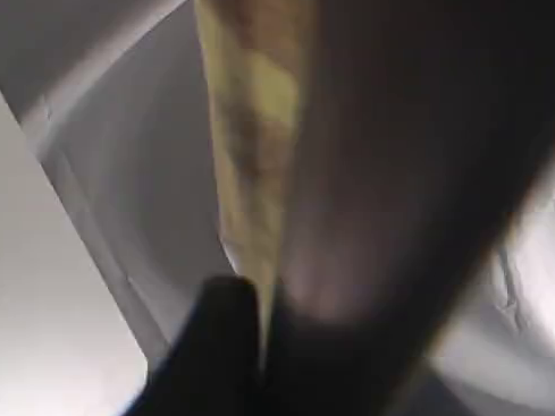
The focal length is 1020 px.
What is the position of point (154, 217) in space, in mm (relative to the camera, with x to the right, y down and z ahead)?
(-209, 15, 1755)

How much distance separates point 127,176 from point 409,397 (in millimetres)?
1590

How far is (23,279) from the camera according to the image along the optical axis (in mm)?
635

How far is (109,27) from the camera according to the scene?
1.427m

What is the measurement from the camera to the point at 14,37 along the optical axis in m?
1.379

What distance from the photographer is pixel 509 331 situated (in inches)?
92.46

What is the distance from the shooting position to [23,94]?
1.456 meters

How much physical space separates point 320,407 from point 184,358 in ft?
0.046

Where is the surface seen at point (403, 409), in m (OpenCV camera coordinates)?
(0.010, 0.017, 0.087)

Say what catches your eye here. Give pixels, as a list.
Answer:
- dark bar (417,100)

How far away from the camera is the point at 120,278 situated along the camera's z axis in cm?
183.3

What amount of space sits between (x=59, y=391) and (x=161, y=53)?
0.898 metres

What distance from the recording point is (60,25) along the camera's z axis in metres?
1.394

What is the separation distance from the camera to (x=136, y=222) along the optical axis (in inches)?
68.70
